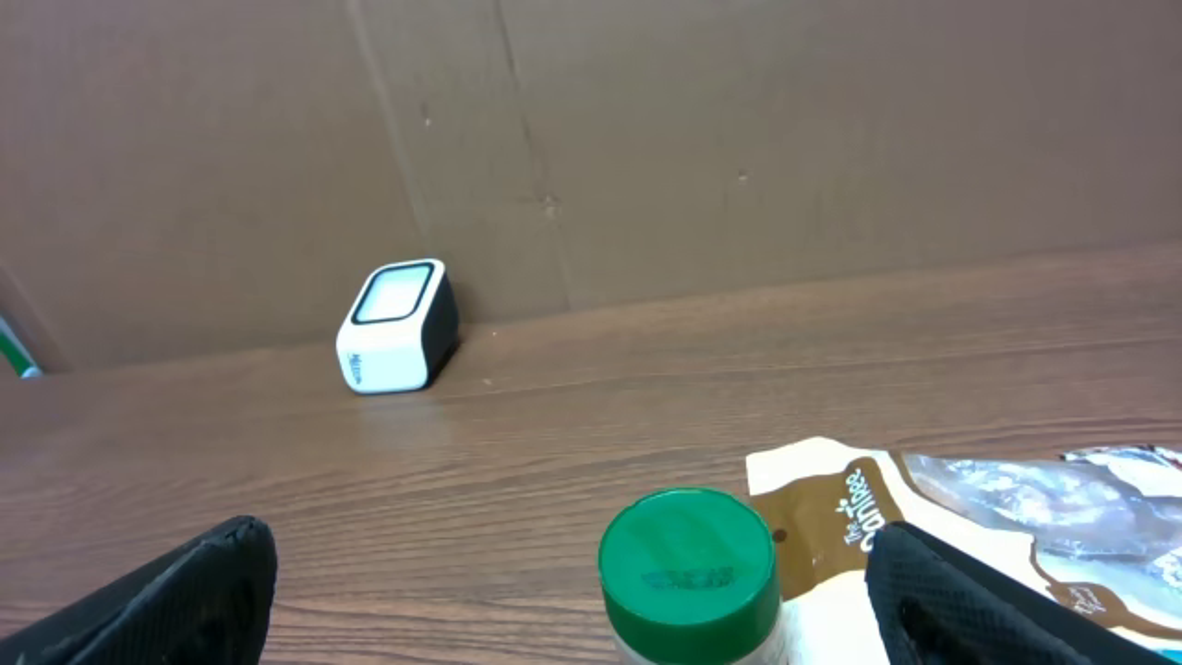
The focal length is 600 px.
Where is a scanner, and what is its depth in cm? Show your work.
Pixel: (398, 327)
Opposite edges: (336, 335), (459, 320)
Size in the image = √((459 - 336)² + (335 - 320)²) = 124 px
Physical size ≈ 12.0 cm
Depth = focal length × physical size / size in the image = 600 × 12.0 / 124 = 58.1 cm
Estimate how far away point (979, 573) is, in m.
0.075
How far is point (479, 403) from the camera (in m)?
0.513
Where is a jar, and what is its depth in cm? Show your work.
Pixel: (687, 556)
Opposite edges: (599, 576), (778, 576)
Size in the image = 778 - 599 = 179 px
Physical size ≈ 6.3 cm
Depth = focal length × physical size / size in the image = 600 × 6.3 / 179 = 21.1 cm
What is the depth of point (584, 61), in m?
0.540
